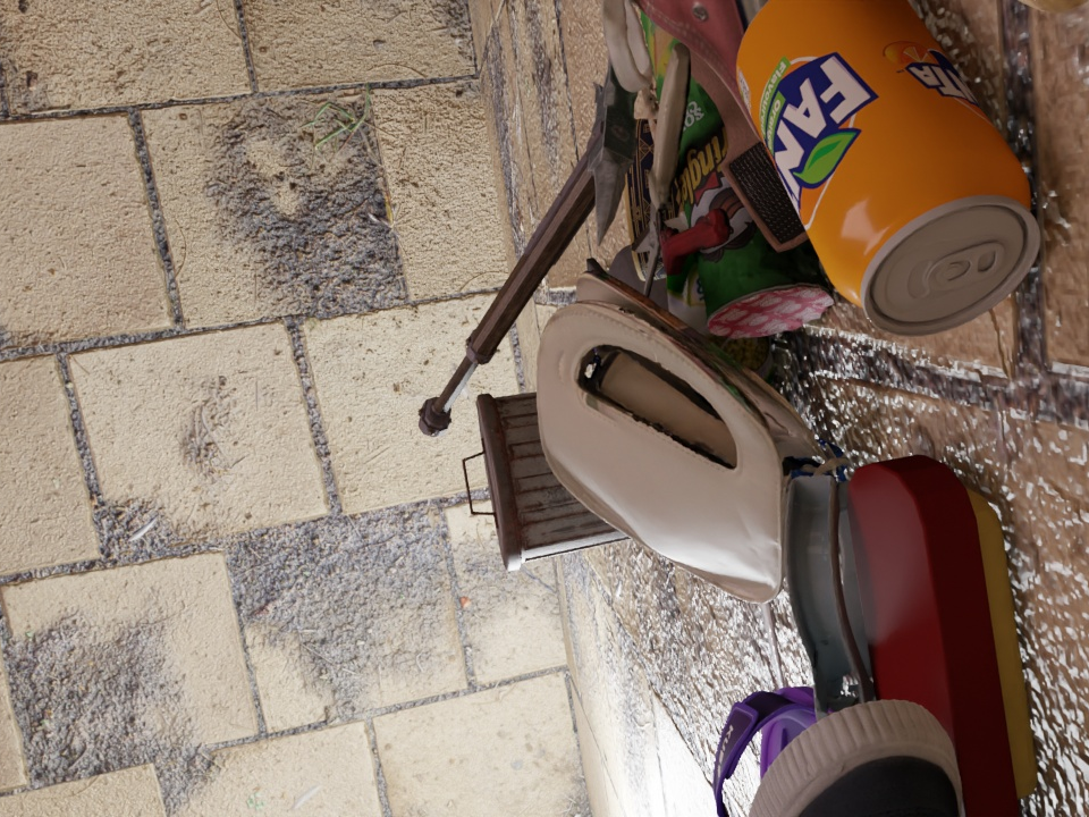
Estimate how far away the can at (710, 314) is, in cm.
68.5
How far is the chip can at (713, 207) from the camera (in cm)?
60.0
